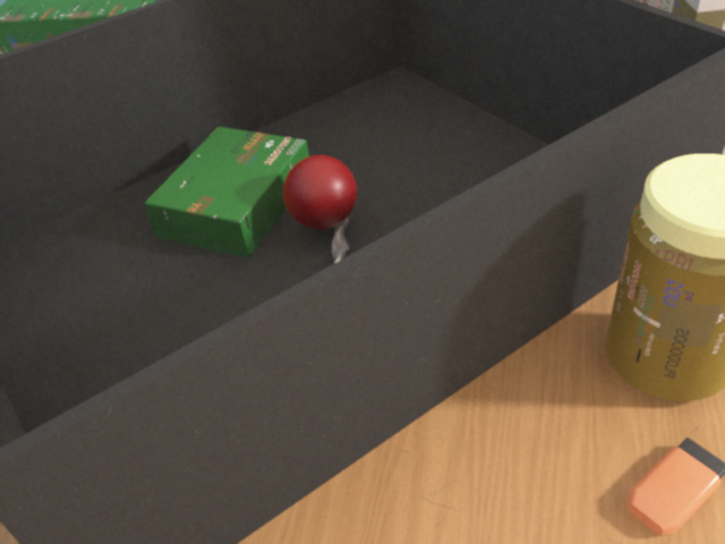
Which one is closer to the lens, the plug seen at (x=675, y=487) or the box seen at (x=227, y=192), in this image?
the plug
Find the real distance, not the image one, between the ball seen at (x=320, y=192) and the box seen at (x=227, y=192).
7.0 cm
Which is farther away in this picture, the point at (x=576, y=184) or the ball seen at (x=320, y=192)?
the ball seen at (x=320, y=192)
Depth estimate for the point at (x=43, y=30), please.
62.5 cm
How much distance separates the camera from the point at (x=142, y=139)?
51.9 cm
